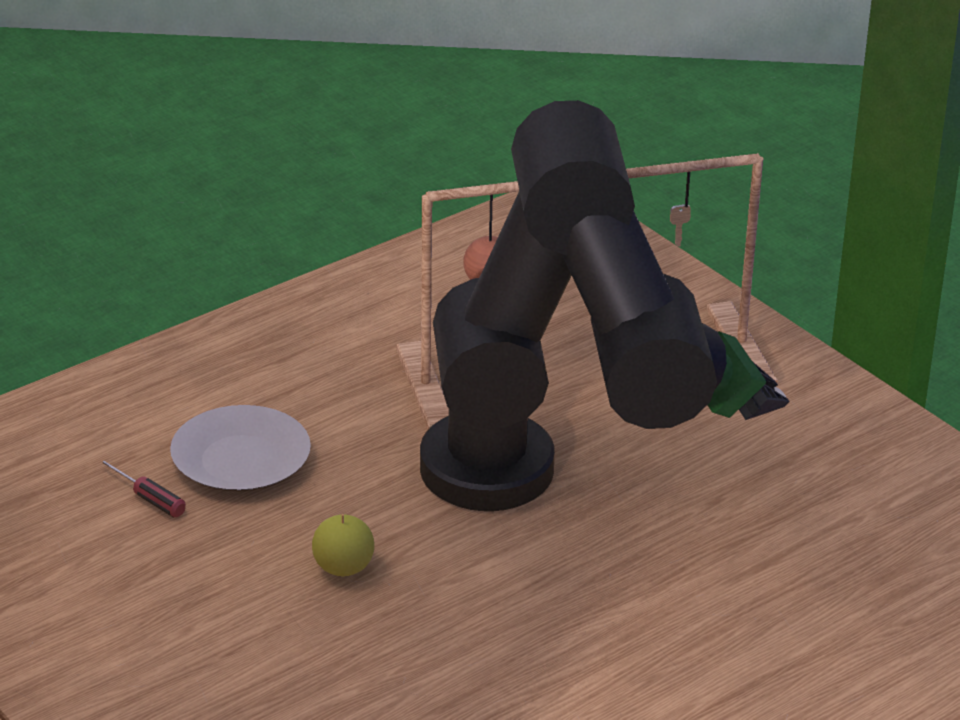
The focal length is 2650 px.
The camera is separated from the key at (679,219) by 9.5 feet.
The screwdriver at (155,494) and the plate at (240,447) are 0.4 feet apart.
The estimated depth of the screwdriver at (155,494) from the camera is 9.0 feet.
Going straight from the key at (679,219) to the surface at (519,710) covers 2.1 feet.
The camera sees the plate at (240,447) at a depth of 9.3 feet.
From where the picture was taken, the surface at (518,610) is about 8.7 feet away.
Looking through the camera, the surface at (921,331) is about 13.3 feet away.
